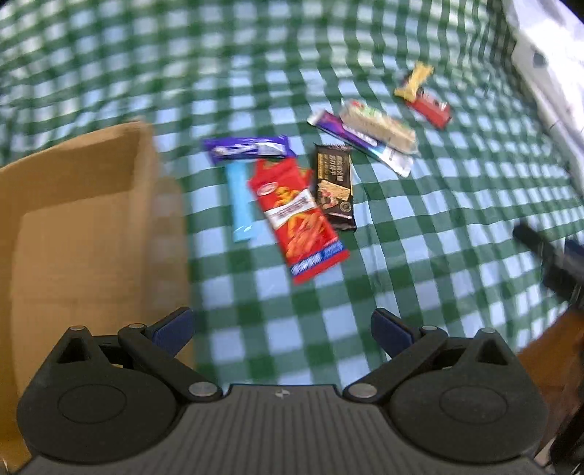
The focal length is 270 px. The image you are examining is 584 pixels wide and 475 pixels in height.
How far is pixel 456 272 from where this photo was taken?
0.975 ft

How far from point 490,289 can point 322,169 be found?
0.924 ft

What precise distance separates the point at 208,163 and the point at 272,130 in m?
0.099

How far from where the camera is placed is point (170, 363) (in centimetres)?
7.0

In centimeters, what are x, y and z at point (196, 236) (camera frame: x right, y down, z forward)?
(-10.1, -0.9, 30.4)

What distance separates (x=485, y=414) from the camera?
4.0cm

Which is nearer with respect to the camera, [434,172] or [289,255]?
[289,255]

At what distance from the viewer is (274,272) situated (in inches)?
11.52

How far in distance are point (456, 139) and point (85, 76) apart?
27.39 inches

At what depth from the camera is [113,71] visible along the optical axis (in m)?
0.354

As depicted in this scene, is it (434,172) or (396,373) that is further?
(434,172)

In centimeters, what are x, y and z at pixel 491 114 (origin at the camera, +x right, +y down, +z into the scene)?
(45.2, -28.2, 41.2)

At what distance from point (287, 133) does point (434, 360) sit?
34.3 cm

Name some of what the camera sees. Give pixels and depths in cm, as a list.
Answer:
- cardboard box (84, 227): 26.8 cm
- green-checked cloth (420, 227): 31.7 cm

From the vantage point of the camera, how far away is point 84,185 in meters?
0.254

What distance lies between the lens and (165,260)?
21.9 centimetres

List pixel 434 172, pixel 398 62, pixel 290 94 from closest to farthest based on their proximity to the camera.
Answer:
1. pixel 434 172
2. pixel 290 94
3. pixel 398 62

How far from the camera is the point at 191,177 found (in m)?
0.330
